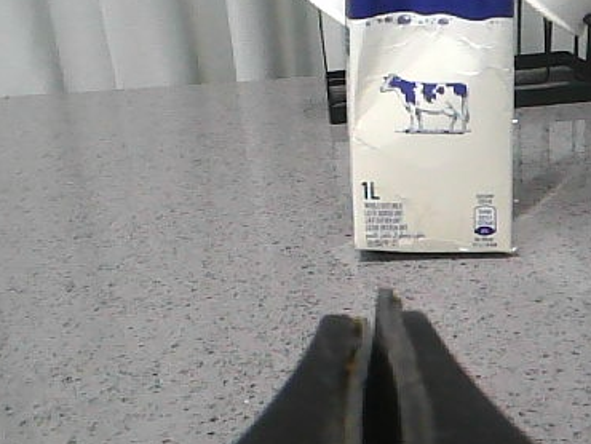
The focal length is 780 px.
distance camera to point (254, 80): 78.3 centimeters
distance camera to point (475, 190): 34.8 centimeters
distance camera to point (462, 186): 34.8 centimeters
